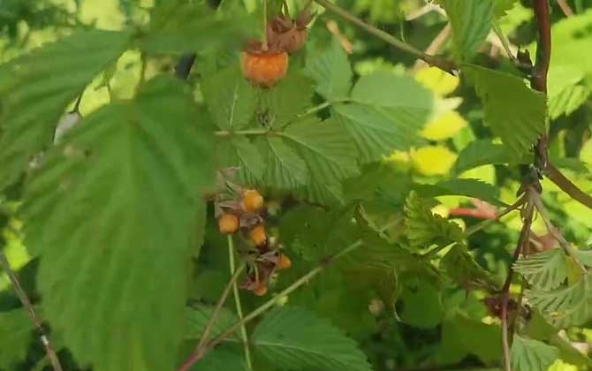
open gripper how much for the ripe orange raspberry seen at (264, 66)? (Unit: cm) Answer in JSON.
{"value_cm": 1.7}

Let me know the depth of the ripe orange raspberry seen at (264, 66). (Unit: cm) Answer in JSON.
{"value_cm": 46.6}

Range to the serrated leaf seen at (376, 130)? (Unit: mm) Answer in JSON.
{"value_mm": 573}

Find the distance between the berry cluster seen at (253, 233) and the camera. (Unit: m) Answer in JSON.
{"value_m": 0.483}

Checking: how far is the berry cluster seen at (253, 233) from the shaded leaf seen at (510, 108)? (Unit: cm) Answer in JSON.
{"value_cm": 10.6}

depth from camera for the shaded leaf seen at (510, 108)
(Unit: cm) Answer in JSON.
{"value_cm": 45.6}

